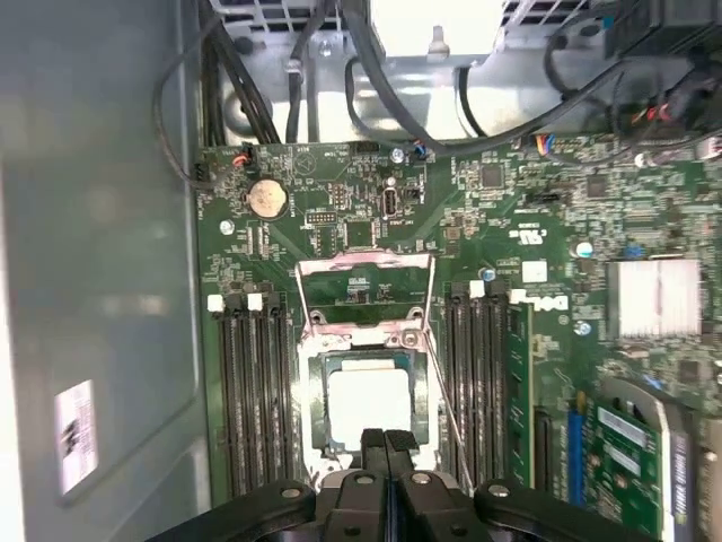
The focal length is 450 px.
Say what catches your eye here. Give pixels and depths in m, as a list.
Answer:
- cpu [367, 403]: 0.244 m

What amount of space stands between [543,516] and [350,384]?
15.7cm

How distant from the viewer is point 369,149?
0.244 meters

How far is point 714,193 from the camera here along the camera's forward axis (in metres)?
0.250

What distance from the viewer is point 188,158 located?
0.789ft

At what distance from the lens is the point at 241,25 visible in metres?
0.240

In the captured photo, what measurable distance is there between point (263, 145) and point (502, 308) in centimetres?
16.0

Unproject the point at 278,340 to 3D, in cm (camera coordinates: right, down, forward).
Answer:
(-4.5, 3.5, 24.7)

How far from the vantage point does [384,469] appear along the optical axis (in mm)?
124

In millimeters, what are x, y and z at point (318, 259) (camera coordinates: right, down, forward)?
(-22, -10, 248)

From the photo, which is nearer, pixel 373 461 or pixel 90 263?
pixel 373 461

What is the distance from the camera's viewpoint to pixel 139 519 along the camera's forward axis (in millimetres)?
178

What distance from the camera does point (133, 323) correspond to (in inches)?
7.03

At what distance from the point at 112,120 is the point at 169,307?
0.288ft

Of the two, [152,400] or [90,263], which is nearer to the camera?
[90,263]

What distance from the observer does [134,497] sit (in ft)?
0.571

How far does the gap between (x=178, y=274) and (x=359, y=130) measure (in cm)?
12.9

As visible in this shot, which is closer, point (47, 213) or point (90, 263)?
point (47, 213)
